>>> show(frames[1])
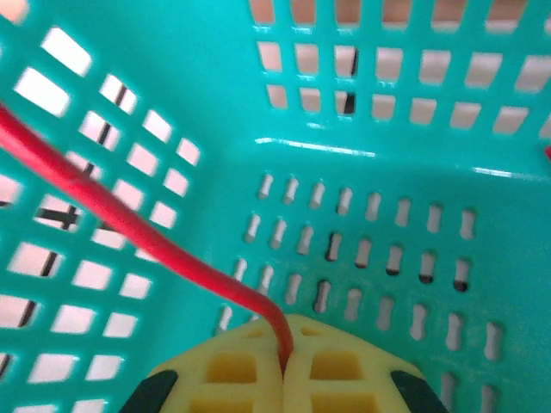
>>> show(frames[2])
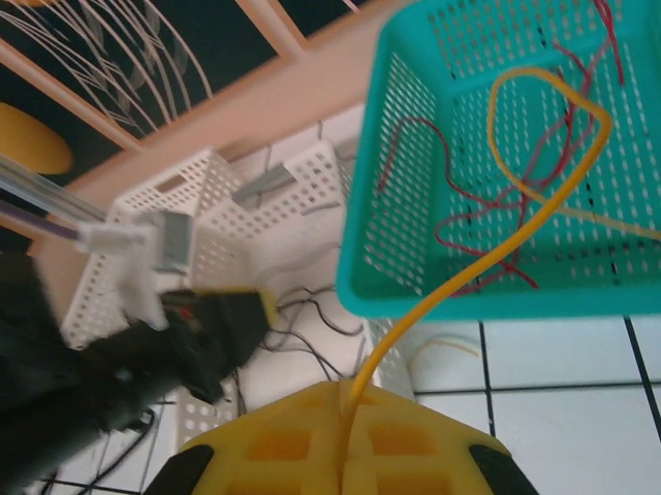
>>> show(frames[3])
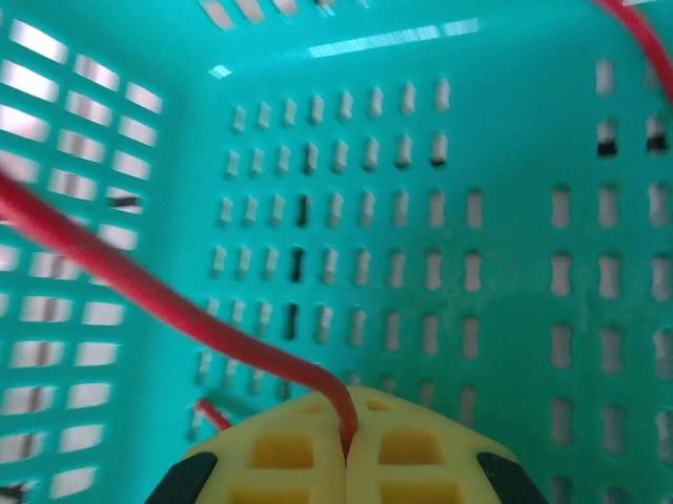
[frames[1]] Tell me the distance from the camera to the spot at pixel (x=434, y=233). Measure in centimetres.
9.6 centimetres
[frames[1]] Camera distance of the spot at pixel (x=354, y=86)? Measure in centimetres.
9.3 centimetres
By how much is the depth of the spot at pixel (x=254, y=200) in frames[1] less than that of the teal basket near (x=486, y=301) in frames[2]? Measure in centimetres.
12.2 centimetres
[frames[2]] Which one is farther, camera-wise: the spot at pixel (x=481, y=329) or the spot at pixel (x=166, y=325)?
the spot at pixel (x=481, y=329)
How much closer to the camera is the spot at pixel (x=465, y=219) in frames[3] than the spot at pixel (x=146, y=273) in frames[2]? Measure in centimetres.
15.7 centimetres
